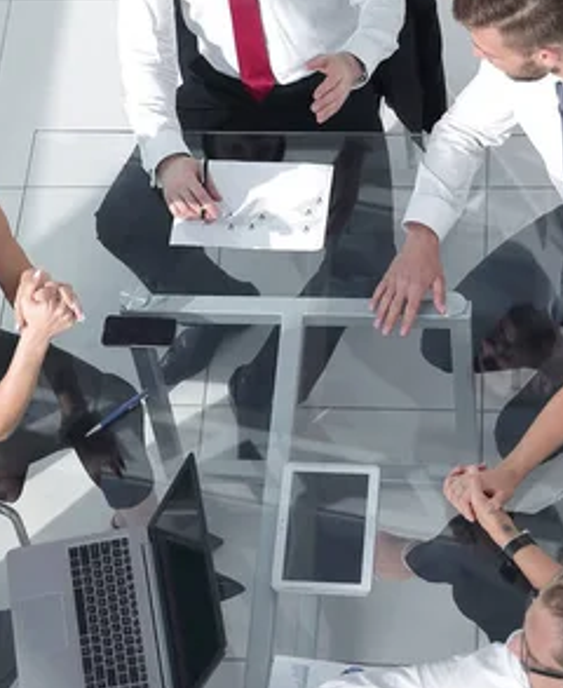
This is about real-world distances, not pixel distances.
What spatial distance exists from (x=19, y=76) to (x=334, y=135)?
1640mm

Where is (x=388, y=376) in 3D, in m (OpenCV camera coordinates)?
(0.20, 0.06, 2.89)

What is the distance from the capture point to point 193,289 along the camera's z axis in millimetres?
3017

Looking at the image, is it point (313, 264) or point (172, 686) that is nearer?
point (172, 686)

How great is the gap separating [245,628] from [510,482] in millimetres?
519

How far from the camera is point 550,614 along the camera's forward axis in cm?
210

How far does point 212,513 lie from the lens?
2709mm

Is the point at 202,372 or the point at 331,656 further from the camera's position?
the point at 202,372

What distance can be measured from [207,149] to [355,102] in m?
0.47

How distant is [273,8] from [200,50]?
24 centimetres

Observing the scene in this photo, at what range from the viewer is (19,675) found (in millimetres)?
2560

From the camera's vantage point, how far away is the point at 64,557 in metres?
2.67

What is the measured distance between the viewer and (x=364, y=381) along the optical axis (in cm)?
290

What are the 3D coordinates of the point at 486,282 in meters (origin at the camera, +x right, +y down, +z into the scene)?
(0.38, -0.11, 2.94)

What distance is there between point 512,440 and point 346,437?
293 mm

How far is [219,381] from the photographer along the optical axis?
2908mm

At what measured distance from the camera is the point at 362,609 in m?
2.55

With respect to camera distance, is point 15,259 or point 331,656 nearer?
point 331,656

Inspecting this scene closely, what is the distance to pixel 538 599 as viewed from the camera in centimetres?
213

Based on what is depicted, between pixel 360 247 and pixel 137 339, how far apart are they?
0.47 m

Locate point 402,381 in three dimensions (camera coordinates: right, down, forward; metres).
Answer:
(0.22, 0.07, 2.88)
